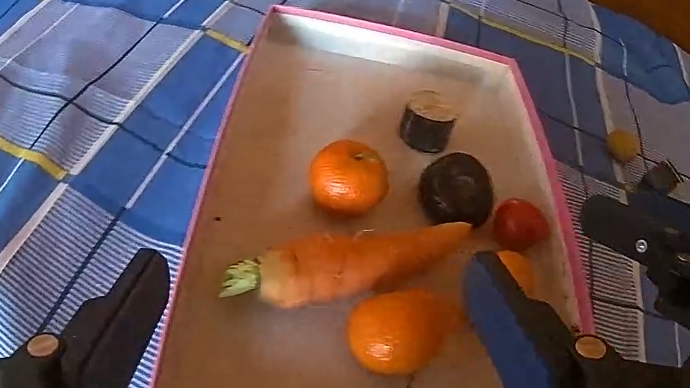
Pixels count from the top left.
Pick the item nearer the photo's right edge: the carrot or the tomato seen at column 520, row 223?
the tomato
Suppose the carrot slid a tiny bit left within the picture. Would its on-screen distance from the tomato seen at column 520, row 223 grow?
yes
